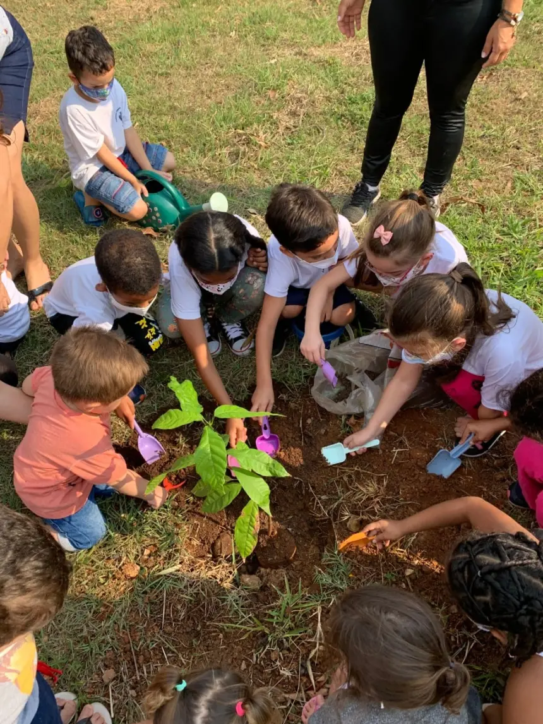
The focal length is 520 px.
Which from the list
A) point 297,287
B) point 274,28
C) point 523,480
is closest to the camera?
point 523,480

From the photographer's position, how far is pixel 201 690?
1.34 metres

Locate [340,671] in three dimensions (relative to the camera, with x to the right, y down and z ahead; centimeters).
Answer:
(23, 101, 169)

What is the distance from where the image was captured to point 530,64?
4.39 metres

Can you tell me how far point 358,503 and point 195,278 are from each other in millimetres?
1269

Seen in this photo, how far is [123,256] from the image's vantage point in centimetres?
231

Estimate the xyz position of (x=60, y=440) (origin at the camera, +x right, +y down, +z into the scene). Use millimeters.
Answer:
(-793, 295, 1941)

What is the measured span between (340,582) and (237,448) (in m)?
0.72

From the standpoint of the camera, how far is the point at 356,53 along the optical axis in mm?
4719

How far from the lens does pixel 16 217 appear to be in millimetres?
3037

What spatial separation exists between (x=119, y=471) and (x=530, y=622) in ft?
4.89

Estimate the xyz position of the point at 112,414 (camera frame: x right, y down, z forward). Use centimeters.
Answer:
(-83, 27, 268)

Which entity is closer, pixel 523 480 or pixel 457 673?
pixel 457 673

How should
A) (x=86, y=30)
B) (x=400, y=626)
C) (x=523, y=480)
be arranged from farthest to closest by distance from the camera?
(x=86, y=30) > (x=523, y=480) > (x=400, y=626)

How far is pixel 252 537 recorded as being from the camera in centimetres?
195

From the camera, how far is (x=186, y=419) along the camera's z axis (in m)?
1.78

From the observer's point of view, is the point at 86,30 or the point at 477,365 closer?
the point at 477,365

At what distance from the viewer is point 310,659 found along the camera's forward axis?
196 cm

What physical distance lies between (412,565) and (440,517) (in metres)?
0.28

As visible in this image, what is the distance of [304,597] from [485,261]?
216 cm

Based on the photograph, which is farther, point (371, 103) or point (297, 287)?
point (371, 103)

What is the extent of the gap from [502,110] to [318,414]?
311 centimetres

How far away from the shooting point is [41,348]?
3045mm
